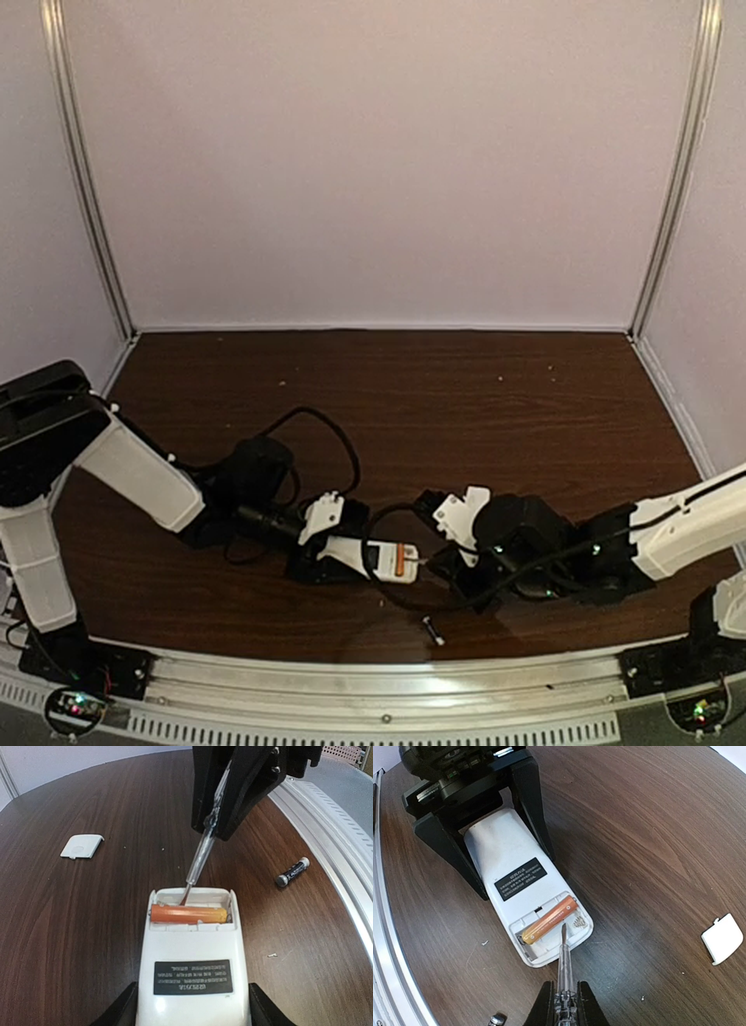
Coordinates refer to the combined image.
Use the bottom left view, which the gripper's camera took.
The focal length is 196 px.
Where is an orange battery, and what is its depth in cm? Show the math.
Location: (189, 914)
Endpoints: (150, 913), (226, 917)
Size in pixels = √((226 - 150)² + (917 - 913)²) = 76 px
Real size ≈ 4.3 cm
Depth = focal length × real size / size in pixels = 196 × 4.3 / 76 = 11.1 cm
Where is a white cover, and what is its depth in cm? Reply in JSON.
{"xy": [81, 846], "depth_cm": 19.6}
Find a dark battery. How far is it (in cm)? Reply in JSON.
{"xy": [291, 872], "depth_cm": 15.1}
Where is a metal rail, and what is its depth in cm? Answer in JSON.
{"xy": [332, 851], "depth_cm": 17.8}
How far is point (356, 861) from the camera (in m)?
0.167
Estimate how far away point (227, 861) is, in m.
0.173
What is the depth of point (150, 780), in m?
0.306
